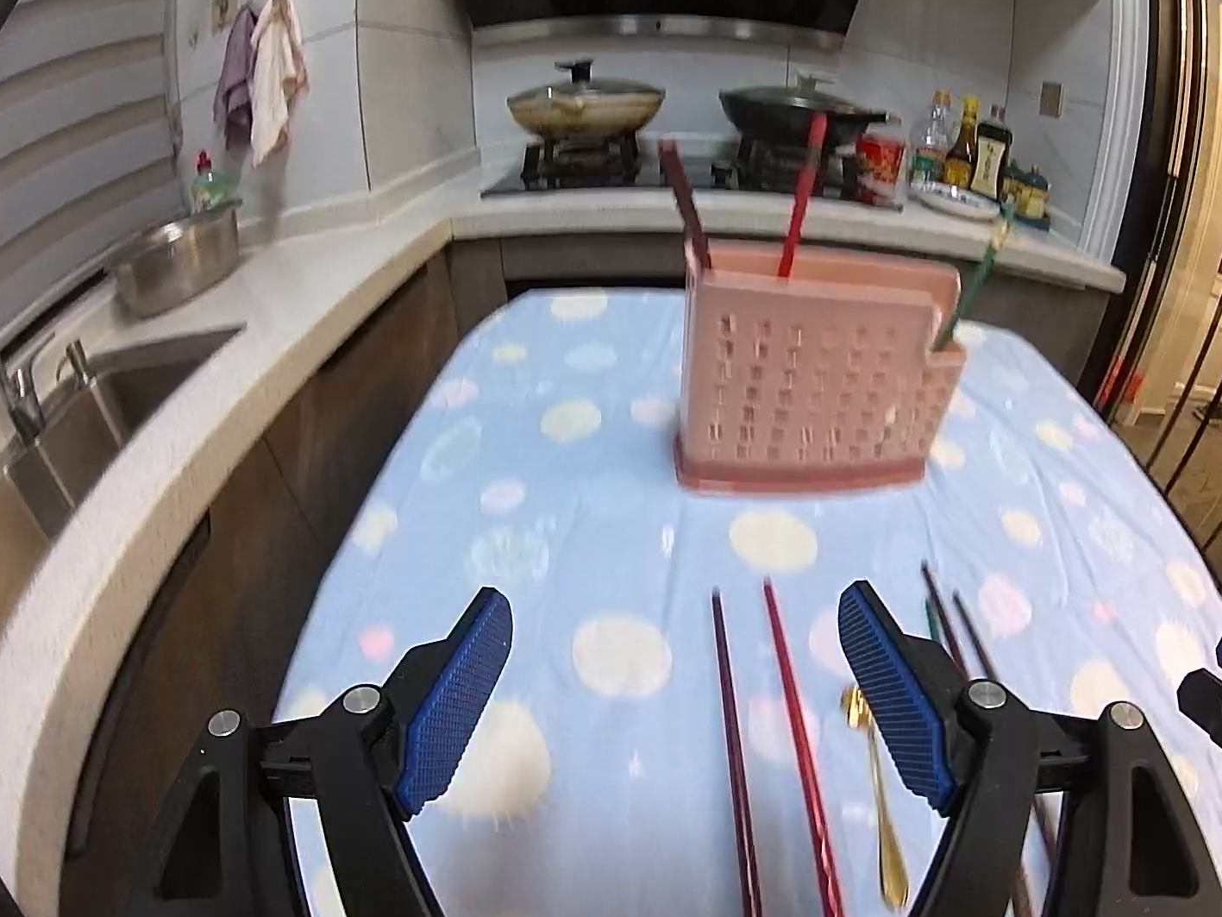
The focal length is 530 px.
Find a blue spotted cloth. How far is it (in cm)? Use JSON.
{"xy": [576, 853], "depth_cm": 17.1}
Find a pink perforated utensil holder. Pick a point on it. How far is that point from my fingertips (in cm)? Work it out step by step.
Where the fingertips would meet: at (670, 584), depth ≈ 13.1 cm
Pink perforated utensil holder: at (811, 382), depth ≈ 29.8 cm
Ahead = object depth − fingertip depth = 29.8 − 13.1 = 16.7 cm
Right of the fingertips ≈ 8.1 cm
Down from the fingertips ≈ -7.2 cm
Distance = √(ahead² + right² + down²) = √(16.7² + 8.1² + (-7.2)²) = 19.9 cm
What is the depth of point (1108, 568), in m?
0.291
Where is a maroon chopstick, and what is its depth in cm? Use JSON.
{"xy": [672, 164], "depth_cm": 21.1}
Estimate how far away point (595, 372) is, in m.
0.460
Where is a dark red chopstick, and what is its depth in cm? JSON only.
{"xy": [739, 799], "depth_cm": 19.5}
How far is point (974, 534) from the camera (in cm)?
32.2
